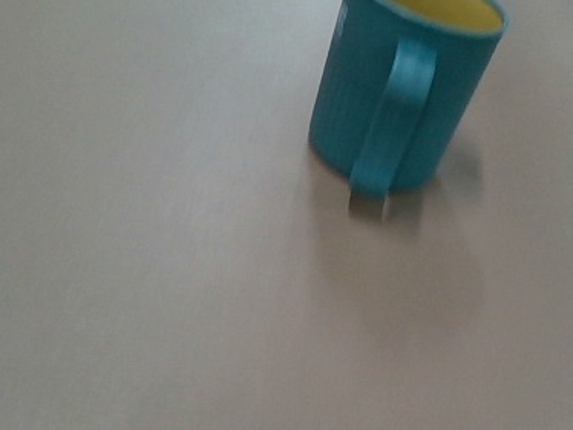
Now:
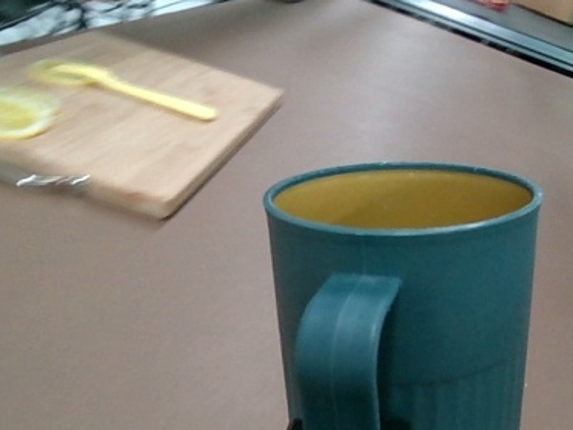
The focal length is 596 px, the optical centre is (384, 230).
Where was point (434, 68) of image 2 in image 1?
out of view
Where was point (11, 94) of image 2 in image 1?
out of view
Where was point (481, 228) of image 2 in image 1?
moved
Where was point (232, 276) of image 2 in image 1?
[6, 30]
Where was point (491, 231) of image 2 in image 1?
moved
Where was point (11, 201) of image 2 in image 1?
out of view
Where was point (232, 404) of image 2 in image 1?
out of view
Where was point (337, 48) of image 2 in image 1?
out of view
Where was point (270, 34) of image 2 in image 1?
out of view
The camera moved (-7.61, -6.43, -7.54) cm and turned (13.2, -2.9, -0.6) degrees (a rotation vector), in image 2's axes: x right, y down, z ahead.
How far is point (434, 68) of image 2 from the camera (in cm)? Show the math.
Same point in image 1: out of view, so can't triangulate
Depth ≈ 118.4 cm
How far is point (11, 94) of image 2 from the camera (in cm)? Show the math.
Same point in image 1: out of view, so can't triangulate
Depth ≈ 49.5 cm
